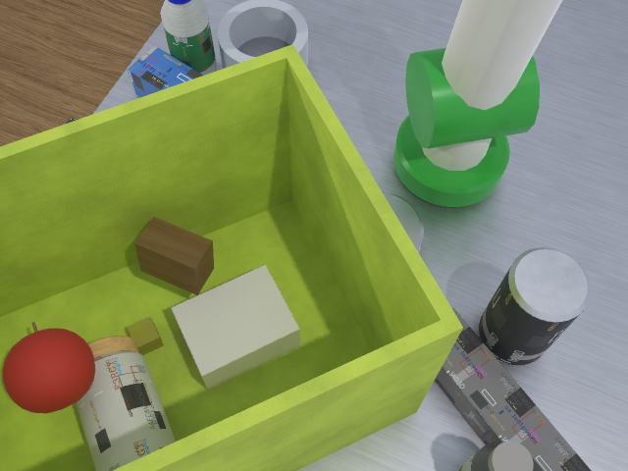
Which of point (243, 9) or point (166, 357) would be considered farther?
point (243, 9)

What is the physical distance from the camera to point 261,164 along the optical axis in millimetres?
657

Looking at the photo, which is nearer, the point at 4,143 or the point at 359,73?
the point at 359,73

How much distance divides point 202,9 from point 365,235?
35.5cm

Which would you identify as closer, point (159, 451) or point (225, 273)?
point (159, 451)

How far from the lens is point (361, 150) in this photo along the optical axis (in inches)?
30.44

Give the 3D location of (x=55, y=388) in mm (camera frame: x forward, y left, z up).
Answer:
(527, 193, -114)

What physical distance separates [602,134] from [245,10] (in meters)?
0.425

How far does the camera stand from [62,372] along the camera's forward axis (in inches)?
20.83

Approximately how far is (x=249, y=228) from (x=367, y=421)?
246mm

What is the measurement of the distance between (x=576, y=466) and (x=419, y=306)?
8.93 inches

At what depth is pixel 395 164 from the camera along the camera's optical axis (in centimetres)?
75.2

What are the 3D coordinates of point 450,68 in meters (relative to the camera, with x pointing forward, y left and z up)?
(0.601, -0.117, 0.143)

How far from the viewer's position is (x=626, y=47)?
33.26 inches

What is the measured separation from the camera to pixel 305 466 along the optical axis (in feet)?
2.025

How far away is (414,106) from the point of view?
67.8cm

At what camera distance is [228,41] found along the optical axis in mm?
782
